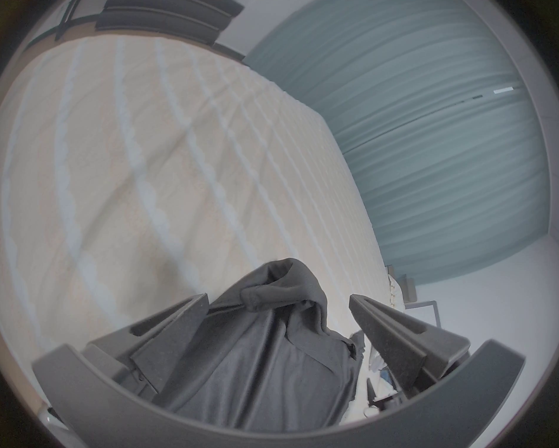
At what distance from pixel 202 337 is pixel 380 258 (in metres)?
1.260

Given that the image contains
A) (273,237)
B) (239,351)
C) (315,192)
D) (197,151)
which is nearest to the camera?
(239,351)

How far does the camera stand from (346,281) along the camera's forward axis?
0.388m

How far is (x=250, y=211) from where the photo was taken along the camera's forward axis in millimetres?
205

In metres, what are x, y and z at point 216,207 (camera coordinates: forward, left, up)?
(0.168, 0.073, 0.019)

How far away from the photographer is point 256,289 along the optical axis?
153mm

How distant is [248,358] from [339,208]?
0.496 meters

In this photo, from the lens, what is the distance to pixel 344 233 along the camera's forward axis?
18.99 inches

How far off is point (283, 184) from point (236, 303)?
0.216m

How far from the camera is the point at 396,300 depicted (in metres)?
0.983

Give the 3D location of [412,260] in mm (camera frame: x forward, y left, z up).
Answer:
(1318, -1442, -395)

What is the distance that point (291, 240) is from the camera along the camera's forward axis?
252 mm

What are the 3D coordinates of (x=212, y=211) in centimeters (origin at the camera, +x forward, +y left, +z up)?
(16.2, 7.5, 1.4)

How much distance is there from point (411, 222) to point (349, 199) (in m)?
0.994

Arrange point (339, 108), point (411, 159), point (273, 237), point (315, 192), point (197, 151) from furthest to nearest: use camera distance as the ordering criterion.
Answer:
1. point (339, 108)
2. point (411, 159)
3. point (315, 192)
4. point (273, 237)
5. point (197, 151)

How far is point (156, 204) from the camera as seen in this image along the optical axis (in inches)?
4.66

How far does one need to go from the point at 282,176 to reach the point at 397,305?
4.437 ft

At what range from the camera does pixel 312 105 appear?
3.830 feet

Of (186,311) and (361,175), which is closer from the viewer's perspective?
(186,311)

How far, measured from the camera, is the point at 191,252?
134 millimetres

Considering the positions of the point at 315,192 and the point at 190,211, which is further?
the point at 315,192

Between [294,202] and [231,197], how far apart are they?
0.463 feet

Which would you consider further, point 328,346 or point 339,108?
point 339,108
